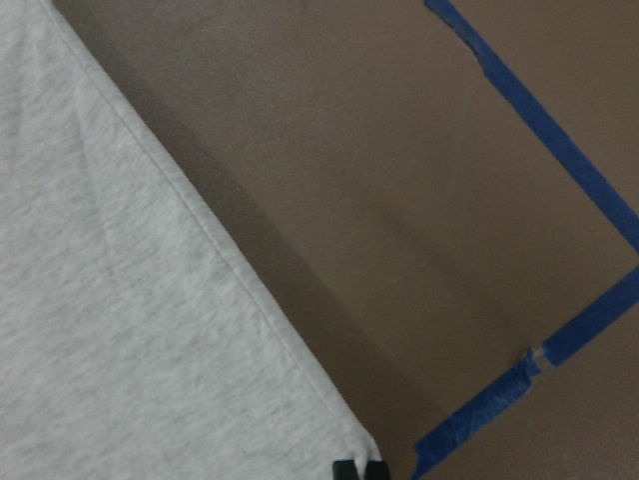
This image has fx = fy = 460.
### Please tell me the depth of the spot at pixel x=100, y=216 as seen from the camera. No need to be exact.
18 cm

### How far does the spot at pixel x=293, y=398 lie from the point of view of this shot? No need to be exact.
16 cm

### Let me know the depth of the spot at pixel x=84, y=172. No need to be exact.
19 cm

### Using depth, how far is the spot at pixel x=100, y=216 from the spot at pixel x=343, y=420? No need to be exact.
12 cm

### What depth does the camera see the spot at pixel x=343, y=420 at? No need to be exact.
16 cm

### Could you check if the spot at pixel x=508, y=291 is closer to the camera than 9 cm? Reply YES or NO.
NO

